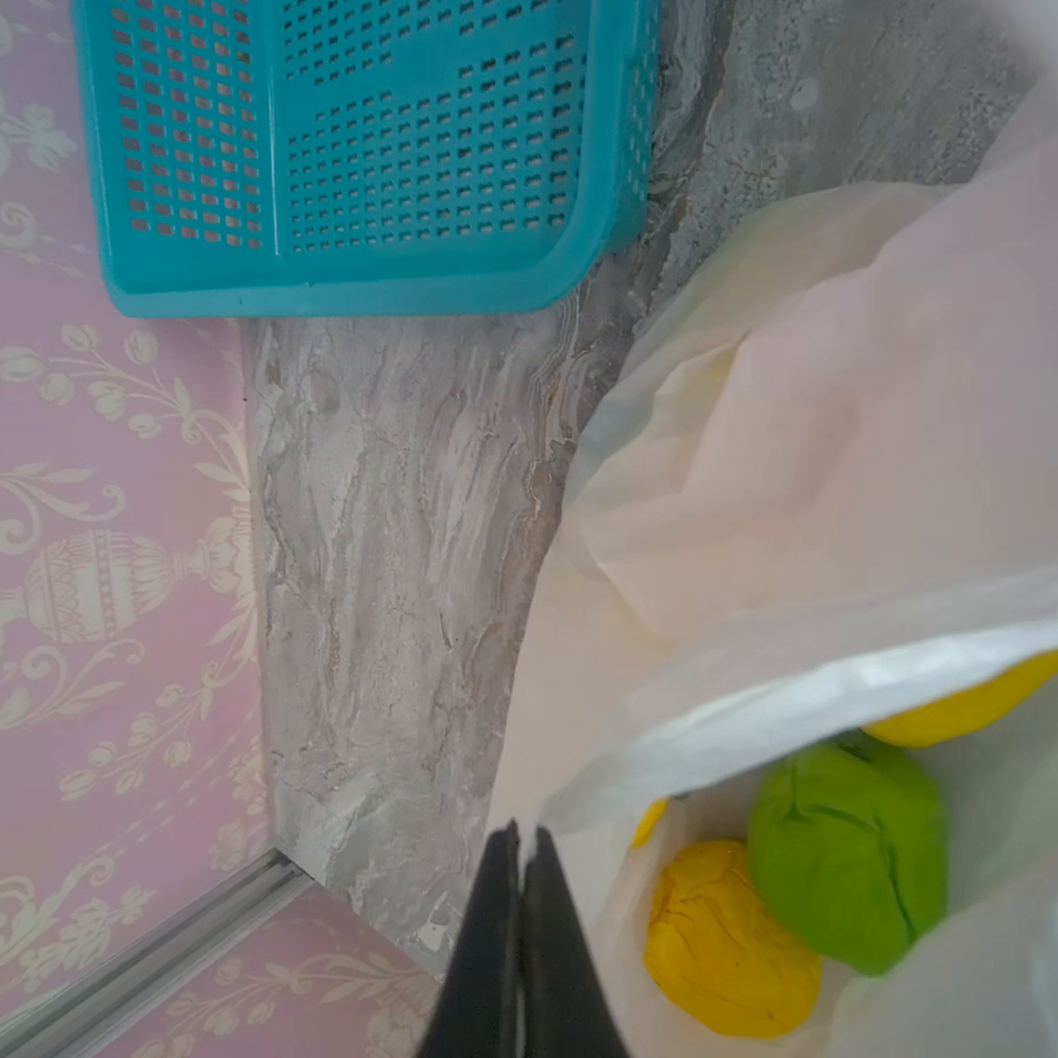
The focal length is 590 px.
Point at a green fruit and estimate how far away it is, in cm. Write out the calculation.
Position in the image: (849, 817)
Opposite edges: (779, 919), (928, 776)
Size in pixels = √((928 - 779)² + (919 - 776)²) = 207 px
True size ≈ 7.5 cm
Distance from the camera = focal length · true size / size in pixels = 590 · 7.5 / 207 = 21.4 cm
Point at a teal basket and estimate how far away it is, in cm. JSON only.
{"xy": [344, 156], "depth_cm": 37.5}
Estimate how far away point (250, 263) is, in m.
0.412
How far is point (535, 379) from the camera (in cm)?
32.4
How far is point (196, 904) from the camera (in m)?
0.558
